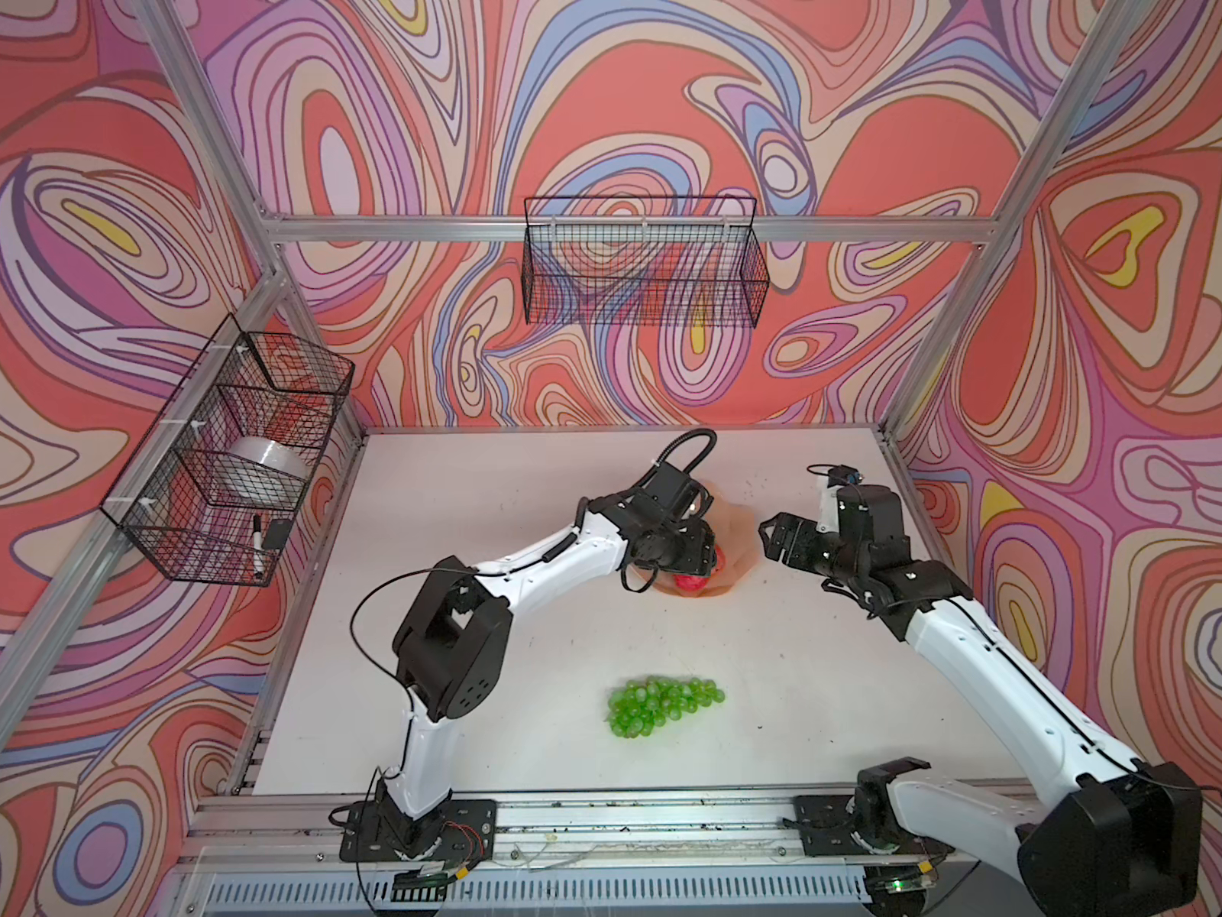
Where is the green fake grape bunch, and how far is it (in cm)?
(641, 706), 80.9 cm
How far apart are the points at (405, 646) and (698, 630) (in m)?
0.545
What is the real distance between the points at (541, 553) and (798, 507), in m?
0.712
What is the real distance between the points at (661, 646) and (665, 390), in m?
0.554
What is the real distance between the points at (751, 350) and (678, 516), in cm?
56.7
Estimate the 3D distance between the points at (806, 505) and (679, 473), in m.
0.516
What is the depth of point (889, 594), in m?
0.575
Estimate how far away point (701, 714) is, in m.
0.846
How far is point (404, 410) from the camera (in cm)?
123.7
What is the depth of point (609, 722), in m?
0.821
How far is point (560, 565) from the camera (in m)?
0.569
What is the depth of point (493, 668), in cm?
52.1
